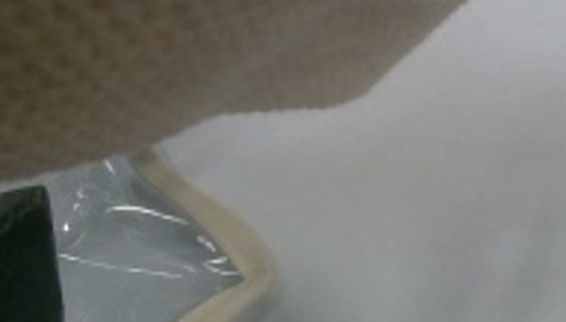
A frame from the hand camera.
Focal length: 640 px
(1) Which one is more distant from the lens: the spot at pixel (461, 33) or the cream strap at (33, 36)?
Solution: spot at pixel (461, 33)
(2) Measure how much further back the spot at pixel (89, 261) is relative to the spot at pixel (393, 4). (Unit: inches) Number only.
Solution: 4.2
(3) Estimate the real-world distance between the spot at pixel (269, 193) and the cream strap at (33, 36). (Unit: inches) Number only.
Solution: 7.4
(4) What depth does the camera see the spot at pixel (269, 193) at in inches? Number only.
Solution: 8.8
(5) between the spot at pixel (275, 258) and the spot at pixel (372, 140) which is further from camera
Solution: spot at pixel (372, 140)
